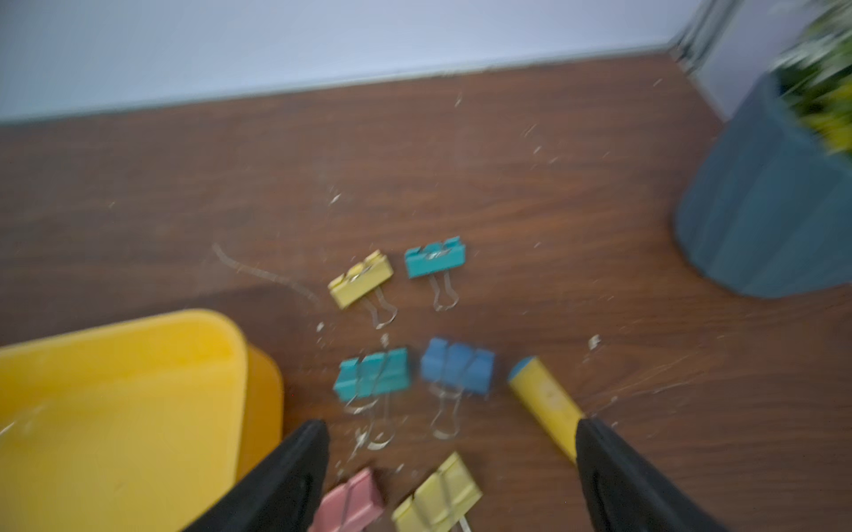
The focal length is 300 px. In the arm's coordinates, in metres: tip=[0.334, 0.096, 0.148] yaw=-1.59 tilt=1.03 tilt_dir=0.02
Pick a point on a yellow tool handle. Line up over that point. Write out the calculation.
Yellow tool handle: pixel (546, 400)
Where the gripper would land: (450, 455)
Error right in the picture: about 0.064 m
Error up in the picture: about 0.030 m
Picture right, in the arm's axes = (cos(yaw), sin(yaw)) = (cos(-1.59), sin(-1.59)) = (-0.019, -1.000)
Picture up, in the arm's axes = (-sin(yaw), cos(yaw)) = (1.000, -0.019)
Move = error right * picture right + error up * picture up = 0.064 * (-0.019, -1.000) + 0.030 * (1.000, -0.019) = (0.029, -0.065) m
New position = tip + move = (0.334, 0.096) + (0.029, -0.065) = (0.363, 0.031) m
Distance to move = sqrt(0.029^2 + (-0.065)^2) = 0.071 m
Already lined up (within 0.02 m)? 0.071 >= 0.02, so no
